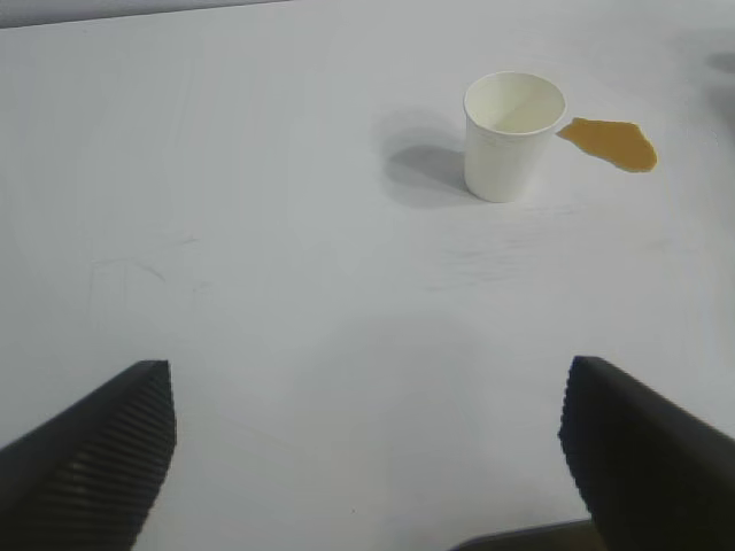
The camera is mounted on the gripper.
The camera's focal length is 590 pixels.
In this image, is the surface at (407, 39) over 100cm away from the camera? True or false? false
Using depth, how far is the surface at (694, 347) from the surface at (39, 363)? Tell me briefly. My estimate is 45.5cm.
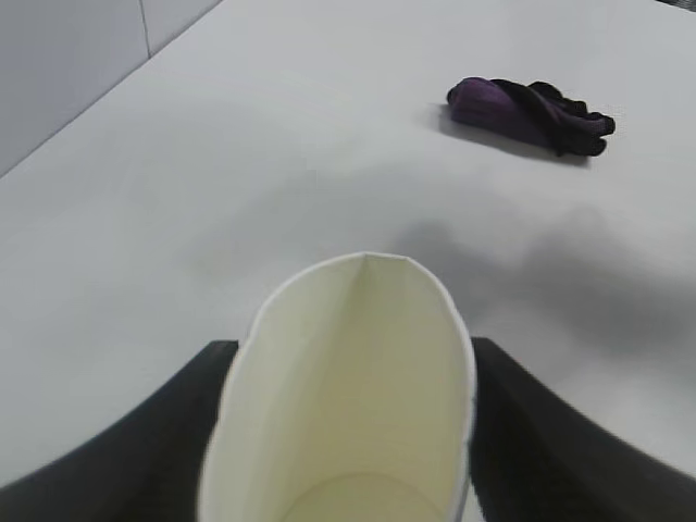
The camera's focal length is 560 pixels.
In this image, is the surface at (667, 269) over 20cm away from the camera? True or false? true
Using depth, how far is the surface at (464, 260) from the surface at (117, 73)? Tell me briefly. My estimate is 31.2cm.
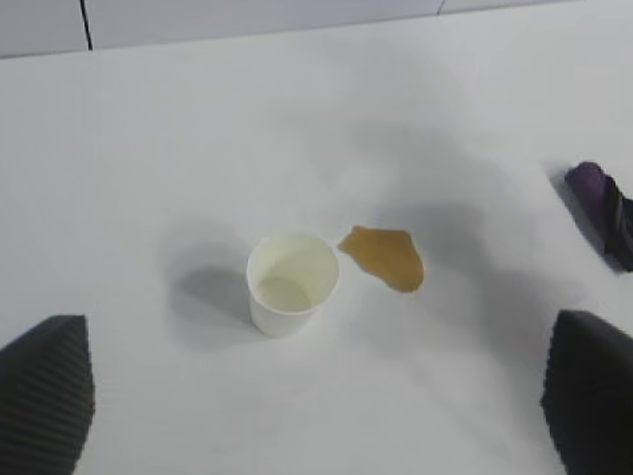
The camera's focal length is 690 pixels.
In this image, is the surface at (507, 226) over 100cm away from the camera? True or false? false
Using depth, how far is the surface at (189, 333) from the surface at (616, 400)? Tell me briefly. My estimate is 52.7cm.
